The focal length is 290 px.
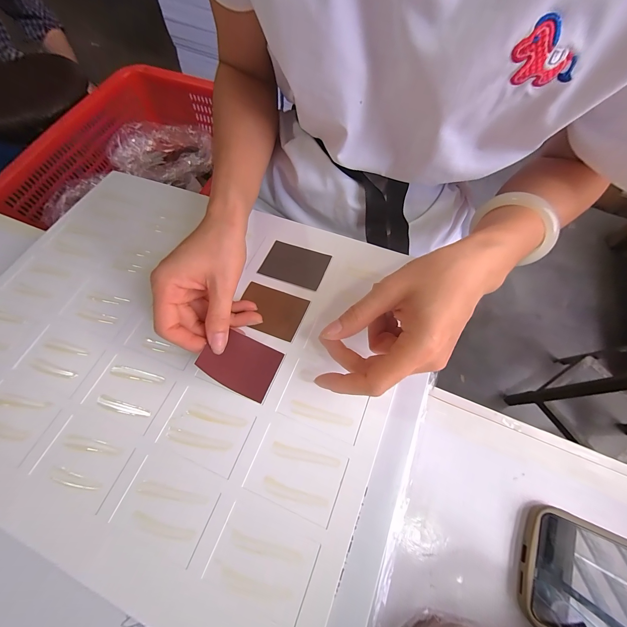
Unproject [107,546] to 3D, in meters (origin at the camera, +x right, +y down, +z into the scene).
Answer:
(-0.153, 0.172, 0.211)

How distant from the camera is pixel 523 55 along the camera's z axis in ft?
0.53

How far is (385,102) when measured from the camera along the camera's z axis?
0.23m

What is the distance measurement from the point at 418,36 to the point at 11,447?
1.404ft

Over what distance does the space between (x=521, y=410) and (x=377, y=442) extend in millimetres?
949

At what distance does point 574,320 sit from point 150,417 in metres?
1.47

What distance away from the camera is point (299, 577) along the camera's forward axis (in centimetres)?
19.8

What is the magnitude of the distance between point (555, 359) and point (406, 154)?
118.0 cm

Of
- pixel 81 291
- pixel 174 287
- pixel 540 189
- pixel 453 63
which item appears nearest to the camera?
pixel 453 63

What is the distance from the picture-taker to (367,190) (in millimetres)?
302

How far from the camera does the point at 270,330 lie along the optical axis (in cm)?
27.5

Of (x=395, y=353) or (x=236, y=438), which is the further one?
(x=236, y=438)

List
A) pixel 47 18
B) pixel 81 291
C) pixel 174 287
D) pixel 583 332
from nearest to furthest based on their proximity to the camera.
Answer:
1. pixel 174 287
2. pixel 81 291
3. pixel 583 332
4. pixel 47 18

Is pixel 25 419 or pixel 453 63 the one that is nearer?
pixel 453 63

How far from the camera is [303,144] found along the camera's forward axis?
324mm

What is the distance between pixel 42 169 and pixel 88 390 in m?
0.54

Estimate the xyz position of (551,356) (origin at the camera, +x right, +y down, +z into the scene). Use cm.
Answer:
(89.6, 16.0, 107.1)

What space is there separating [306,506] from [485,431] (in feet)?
0.57

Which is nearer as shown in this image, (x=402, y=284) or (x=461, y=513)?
(x=402, y=284)

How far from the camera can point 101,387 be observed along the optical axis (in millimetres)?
261

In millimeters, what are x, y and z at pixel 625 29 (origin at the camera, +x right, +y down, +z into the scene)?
(159, -145, 147)

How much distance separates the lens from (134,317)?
291 millimetres

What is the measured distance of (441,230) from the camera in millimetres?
342
